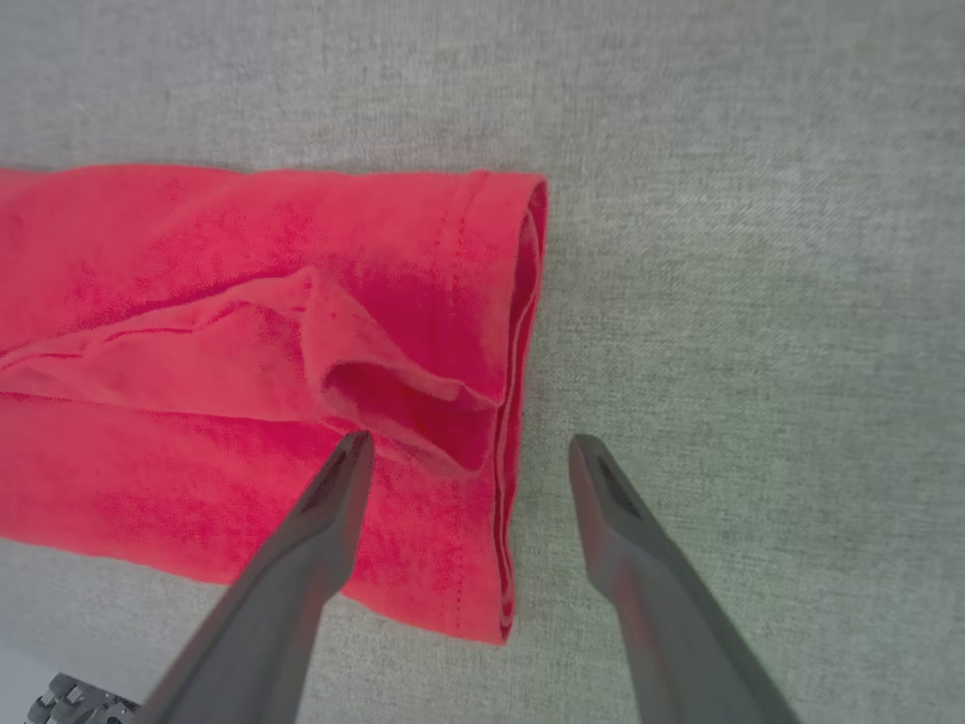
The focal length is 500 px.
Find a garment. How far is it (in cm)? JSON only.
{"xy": [122, 331], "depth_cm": 13.4}
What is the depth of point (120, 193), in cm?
14.1
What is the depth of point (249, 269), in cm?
12.8
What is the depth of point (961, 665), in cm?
10.6
